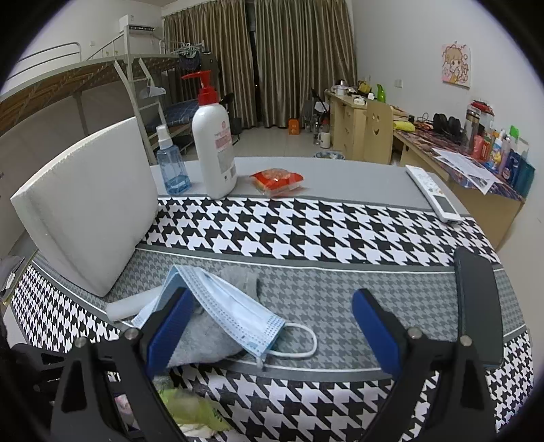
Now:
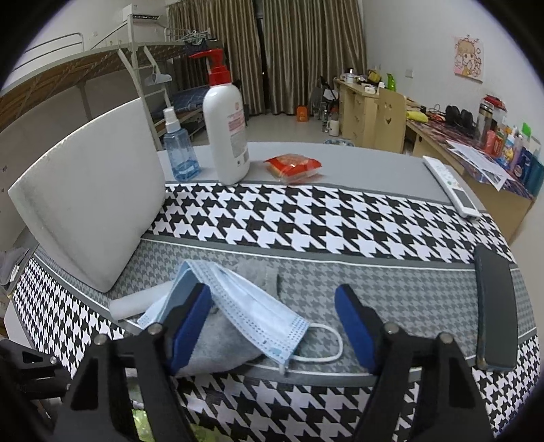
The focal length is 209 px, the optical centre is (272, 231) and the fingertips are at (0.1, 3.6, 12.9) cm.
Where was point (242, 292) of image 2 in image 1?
[225, 294]
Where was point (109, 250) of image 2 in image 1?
[107, 258]
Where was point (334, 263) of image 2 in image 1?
[311, 269]
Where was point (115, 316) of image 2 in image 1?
[111, 318]
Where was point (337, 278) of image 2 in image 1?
[313, 283]
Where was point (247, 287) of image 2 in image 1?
[229, 290]
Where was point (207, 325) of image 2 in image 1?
[194, 325]
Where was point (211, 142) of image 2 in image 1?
[200, 158]
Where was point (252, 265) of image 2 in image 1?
[234, 271]
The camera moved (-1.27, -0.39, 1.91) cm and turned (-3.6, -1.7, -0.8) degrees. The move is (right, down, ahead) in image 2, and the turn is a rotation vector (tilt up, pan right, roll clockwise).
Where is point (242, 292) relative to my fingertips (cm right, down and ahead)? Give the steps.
In image 1: (225, 294)
Lens distortion: small
With the camera's turn undone = (225, 294) rotated by (3.6, 1.7, 0.8) degrees = (231, 279)
Shift in y = 279 - 292 = -13 px
Pixels from centre = 279 - 231 = 48 px
Depth = (focal length · move down - pixels from centre · move ahead) / shift = (209 · (-0.39) - 48 · 1.91) / (-13) = (-81.51 - 91.68) / (-13) = -173.19 / (-13) = 13.3 cm
Right of the camera = (x - centre x) · depth / focal length = (242 - 272) · 13.3 / 209 = -1.9 cm
Down from the camera = (y - centre y) · depth / focal length = (292 - 231) · 13.3 / 209 = 3.9 cm
Offset = (right, down, depth) - fingertips = (-1.9, 3.9, 13.3) - (0.1, 3.6, 12.9) = (-2.0, 0.3, 0.4) cm
Between the fingers? maybe
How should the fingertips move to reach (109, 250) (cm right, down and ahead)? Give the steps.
In image 1: (107, 258)
Lens distortion: too large to triangulate
Estimated depth ≈ 16.9 cm
Right of the camera ≈ -17.1 cm
Down from the camera ≈ 2.0 cm
Offset = (right, down, depth) - fingertips = (-17.1, 2.0, 16.9) - (0.1, 3.6, 12.9) = (-17.2, -1.6, 4.0) cm
Between the fingers? no
